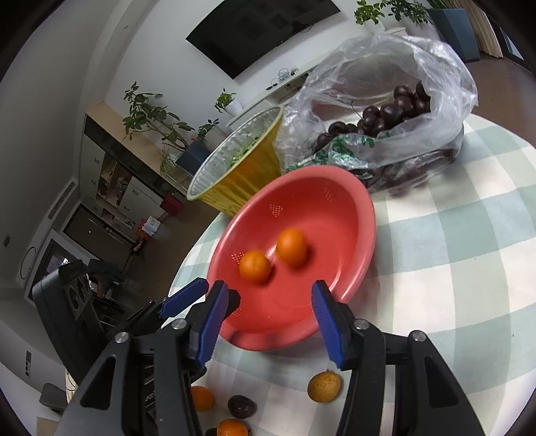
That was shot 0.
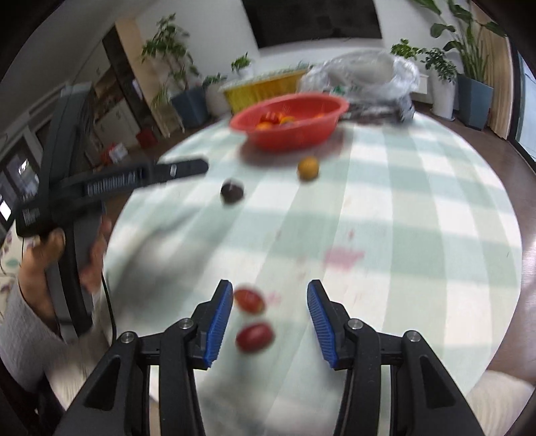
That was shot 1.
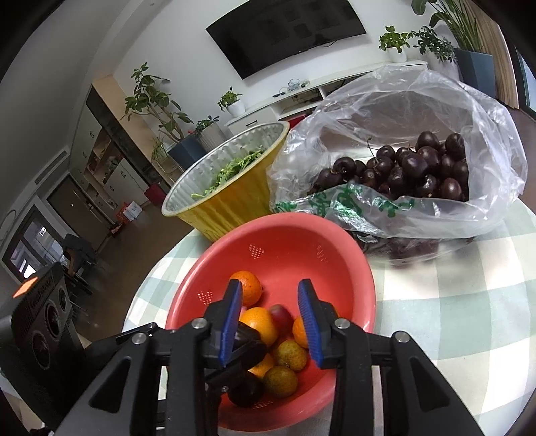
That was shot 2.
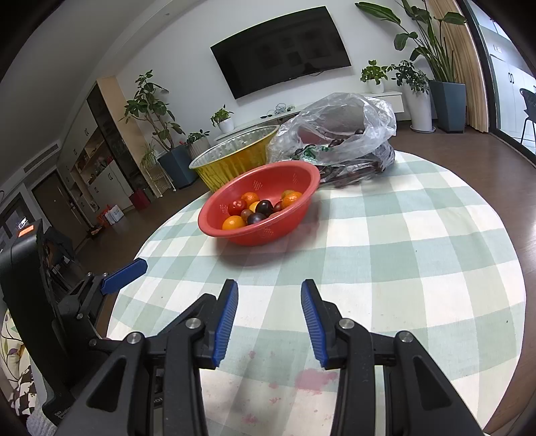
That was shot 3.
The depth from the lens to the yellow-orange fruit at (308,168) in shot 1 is 224mm.
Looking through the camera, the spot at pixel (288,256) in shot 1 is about 177mm away.
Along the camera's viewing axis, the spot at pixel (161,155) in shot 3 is 2404mm out.
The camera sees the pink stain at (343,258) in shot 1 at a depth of 161mm.
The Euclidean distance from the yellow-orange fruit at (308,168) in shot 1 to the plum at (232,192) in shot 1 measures 92mm.
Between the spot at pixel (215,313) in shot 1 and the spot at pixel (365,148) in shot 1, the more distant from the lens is the spot at pixel (365,148) in shot 1.
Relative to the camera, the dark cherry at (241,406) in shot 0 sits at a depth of 146mm.
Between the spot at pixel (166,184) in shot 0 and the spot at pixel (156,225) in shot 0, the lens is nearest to the spot at pixel (166,184) in shot 0.
